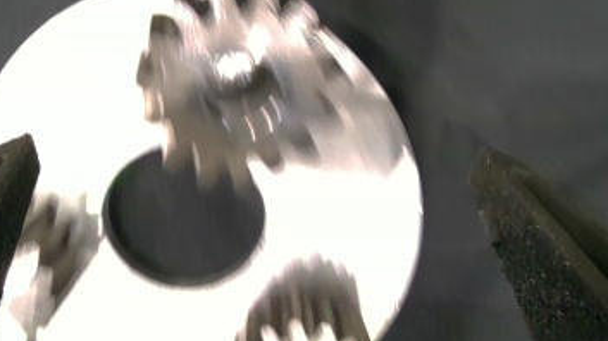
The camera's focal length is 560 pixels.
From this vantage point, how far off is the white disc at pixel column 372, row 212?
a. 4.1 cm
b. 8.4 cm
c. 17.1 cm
c
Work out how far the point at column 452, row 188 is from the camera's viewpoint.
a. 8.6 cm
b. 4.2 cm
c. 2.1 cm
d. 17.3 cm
d
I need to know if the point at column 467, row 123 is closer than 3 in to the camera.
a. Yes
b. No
b
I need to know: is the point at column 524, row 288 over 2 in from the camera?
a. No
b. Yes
b
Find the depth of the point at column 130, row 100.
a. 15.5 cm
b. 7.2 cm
a
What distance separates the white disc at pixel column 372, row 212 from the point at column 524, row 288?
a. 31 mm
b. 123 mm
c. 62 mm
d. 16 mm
c
